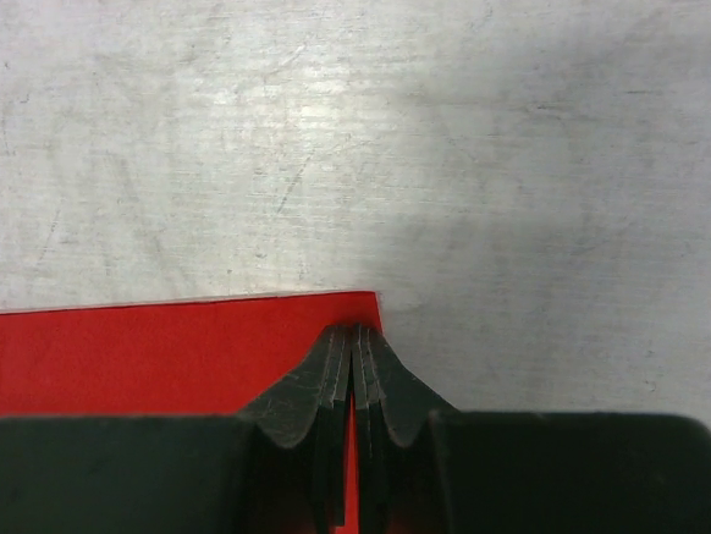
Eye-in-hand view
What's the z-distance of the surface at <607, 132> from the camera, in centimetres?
12.4 cm.
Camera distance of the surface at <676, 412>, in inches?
5.6 in.
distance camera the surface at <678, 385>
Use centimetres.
13.9 cm.
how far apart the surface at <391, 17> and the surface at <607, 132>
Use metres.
0.063 m.
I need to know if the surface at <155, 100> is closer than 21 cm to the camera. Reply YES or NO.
YES.
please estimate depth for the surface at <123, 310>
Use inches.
6.4 in.
